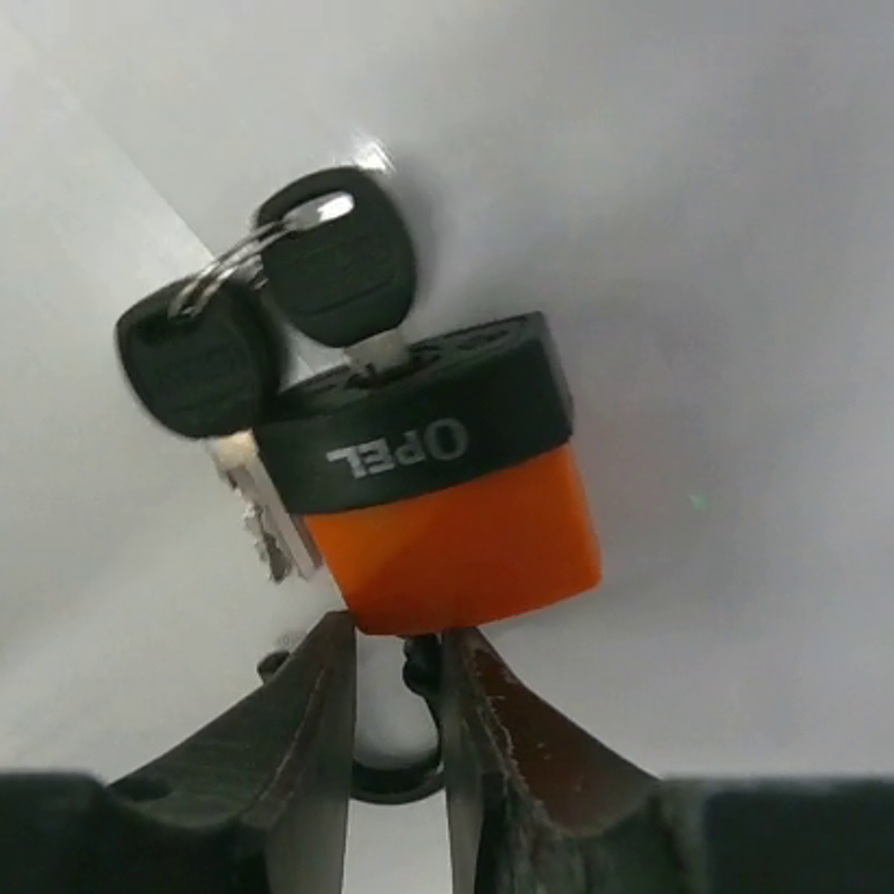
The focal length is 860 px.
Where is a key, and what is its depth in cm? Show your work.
Pixel: (342, 270)
Edges: (326, 169), (354, 365)
Apparent size = √((354 - 326)² + (365 - 169)²) = 198 px
Physical size ≈ 2.8 cm
Distance = focal length × physical size / apparent size = 860 × 2.8 / 198 = 12.2 cm
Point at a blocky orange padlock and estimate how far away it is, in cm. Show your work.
Pixel: (429, 477)
Edges: (310, 527), (570, 446)
Apparent size = √((570 - 310)² + (527 - 446)²) = 272 px
Physical size ≈ 4.1 cm
Distance = focal length × physical size / apparent size = 860 × 4.1 / 272 = 13.0 cm
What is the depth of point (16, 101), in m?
0.131
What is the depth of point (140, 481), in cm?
15.4
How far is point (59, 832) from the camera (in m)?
0.033
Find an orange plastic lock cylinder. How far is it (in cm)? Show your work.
Pixel: (488, 549)
Edges: (341, 584), (588, 516)
Apparent size = √((588 - 341)² + (584 - 516)²) = 256 px
Physical size ≈ 4.0 cm
Distance = focal length × physical size / apparent size = 860 × 4.0 / 256 = 13.4 cm
